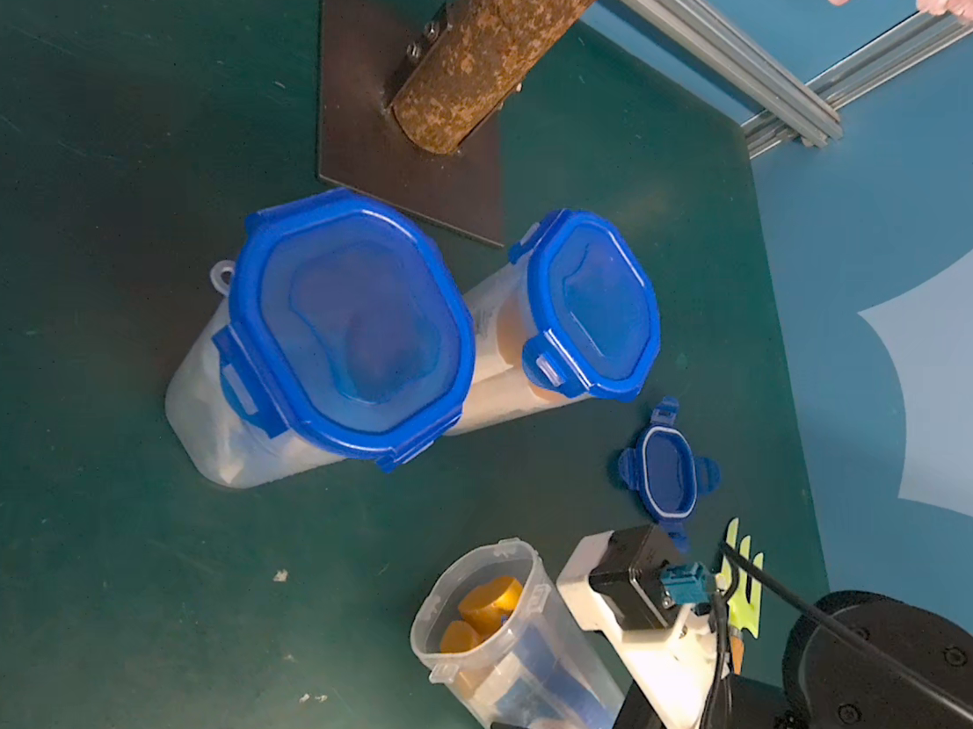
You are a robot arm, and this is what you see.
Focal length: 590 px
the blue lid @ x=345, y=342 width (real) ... 84 millimetres
